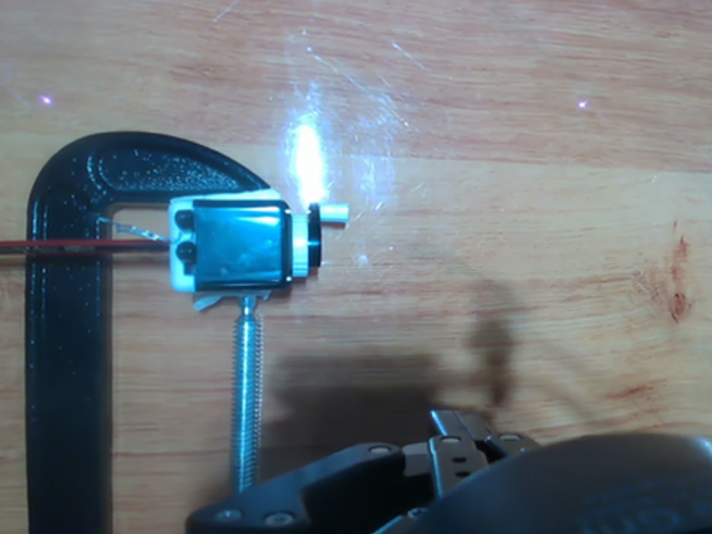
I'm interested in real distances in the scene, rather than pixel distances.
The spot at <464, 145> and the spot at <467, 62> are 5 cm apart.
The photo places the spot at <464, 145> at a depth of 41 cm.
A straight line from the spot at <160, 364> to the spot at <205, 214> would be 12 cm long.
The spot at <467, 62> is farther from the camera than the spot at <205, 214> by 9 cm.
